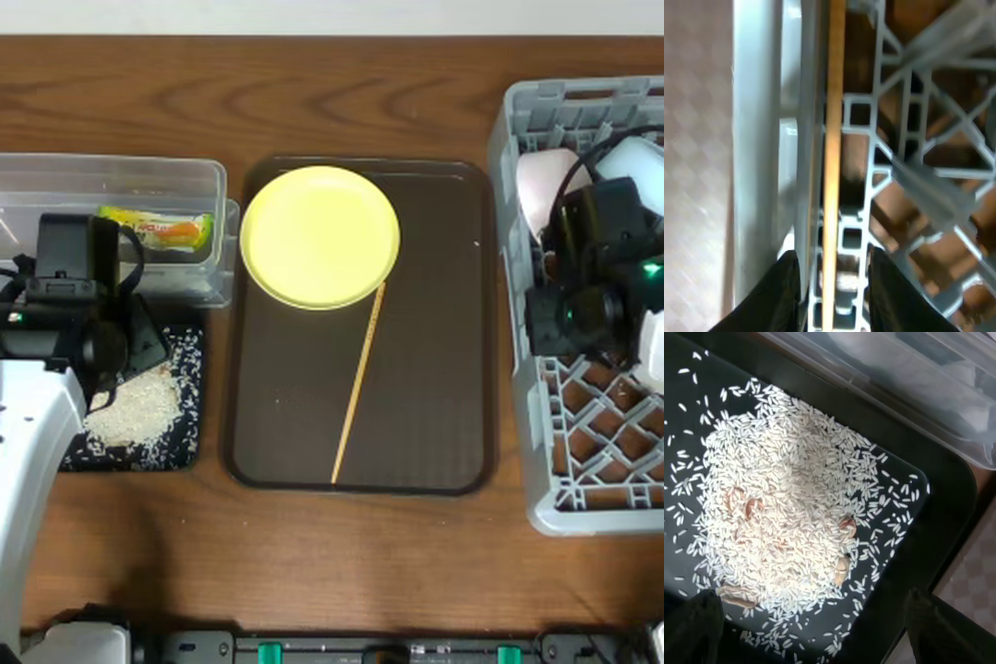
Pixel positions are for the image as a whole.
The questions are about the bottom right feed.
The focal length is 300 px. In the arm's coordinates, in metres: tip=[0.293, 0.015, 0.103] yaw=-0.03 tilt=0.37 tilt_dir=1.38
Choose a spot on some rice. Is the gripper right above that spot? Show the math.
Rice: pixel (782, 507)
Spot straight below the gripper: (800, 534)
Offset right in the image ≈ -0.012 m
Offset up in the image ≈ 0.018 m
Image right, in the arm's axes = (cos(yaw), sin(yaw)) = (cos(-0.03), sin(-0.03)) = (1.000, -0.030)
Image up, in the arm's axes = (-sin(yaw), cos(yaw)) = (0.030, 1.000)
Move = offset right * image right + offset up * image up = -0.012 * (1.000, -0.030) + 0.018 * (0.030, 1.000) = (-0.011, 0.018) m
Target = tip + move = (0.293, 0.015) + (-0.011, 0.018) = (0.282, 0.033) m
Distance to move = sqrt((-0.011)^2 + 0.018^2) = 0.021 m
Lined up (within 0.02 m)? 0.021 >= 0.02, so no
